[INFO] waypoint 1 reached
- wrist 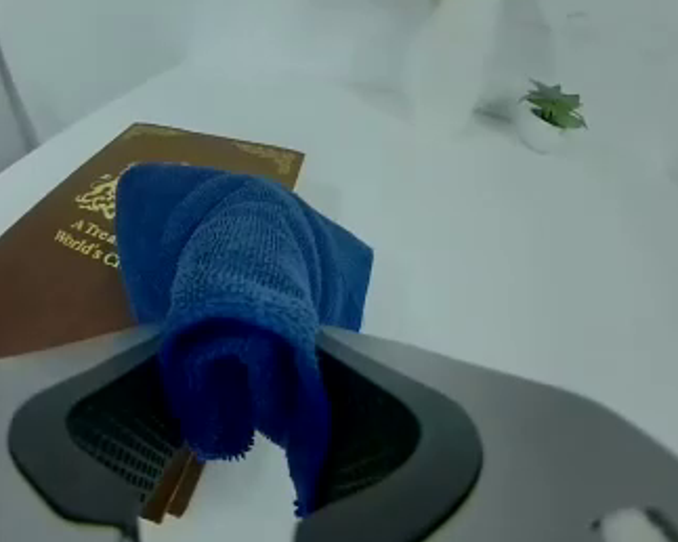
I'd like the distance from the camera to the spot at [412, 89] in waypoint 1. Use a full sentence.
Looking through the camera, the spot at [412, 89] in waypoint 1 is about 43.6cm away.
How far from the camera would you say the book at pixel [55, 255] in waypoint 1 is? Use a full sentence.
The book at pixel [55, 255] in waypoint 1 appears at a camera distance of 12.8cm.
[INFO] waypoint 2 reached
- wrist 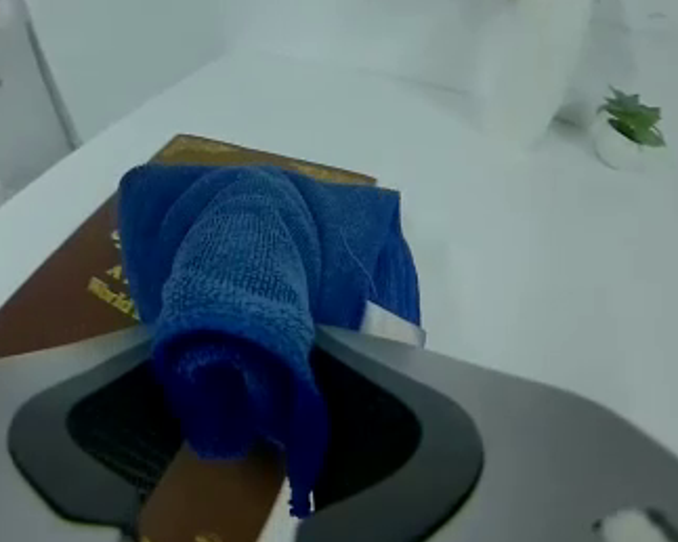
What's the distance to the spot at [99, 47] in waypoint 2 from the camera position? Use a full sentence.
The z-distance from the camera to the spot at [99, 47] in waypoint 2 is 44.0cm.
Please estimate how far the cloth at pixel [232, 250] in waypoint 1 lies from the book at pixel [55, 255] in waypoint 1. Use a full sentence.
The cloth at pixel [232, 250] in waypoint 1 and the book at pixel [55, 255] in waypoint 1 are 12.0cm apart.
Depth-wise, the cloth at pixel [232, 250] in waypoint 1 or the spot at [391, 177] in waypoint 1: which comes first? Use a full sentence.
For the cloth at pixel [232, 250] in waypoint 1 versus the spot at [391, 177] in waypoint 1, closer to the camera is the cloth at pixel [232, 250] in waypoint 1.
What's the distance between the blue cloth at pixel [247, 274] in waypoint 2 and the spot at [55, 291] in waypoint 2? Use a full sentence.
From the blue cloth at pixel [247, 274] in waypoint 2 to the spot at [55, 291] in waypoint 2 it is 11.5cm.
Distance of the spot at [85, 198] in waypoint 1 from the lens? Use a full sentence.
In camera coordinates, the spot at [85, 198] in waypoint 1 has a depth of 15.4cm.
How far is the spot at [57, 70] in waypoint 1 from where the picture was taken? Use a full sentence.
The range from the camera to the spot at [57, 70] in waypoint 1 is 44.4cm.
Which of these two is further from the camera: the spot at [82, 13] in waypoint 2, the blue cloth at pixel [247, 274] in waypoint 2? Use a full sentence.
Depth comparison of the spot at [82, 13] in waypoint 2 and the blue cloth at pixel [247, 274] in waypoint 2: the farther is the spot at [82, 13] in waypoint 2.
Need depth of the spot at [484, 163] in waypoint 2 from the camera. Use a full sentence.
The depth of the spot at [484, 163] in waypoint 2 is 31.1cm.
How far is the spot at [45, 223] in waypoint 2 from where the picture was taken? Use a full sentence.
From the look of it, the spot at [45, 223] in waypoint 2 is 18.4cm from the camera.
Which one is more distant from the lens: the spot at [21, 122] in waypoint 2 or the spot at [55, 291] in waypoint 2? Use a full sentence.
Of the spot at [21, 122] in waypoint 2 and the spot at [55, 291] in waypoint 2, the one sitting further away is the spot at [21, 122] in waypoint 2.
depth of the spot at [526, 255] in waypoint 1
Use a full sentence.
The photo places the spot at [526, 255] in waypoint 1 at a depth of 27.6cm.
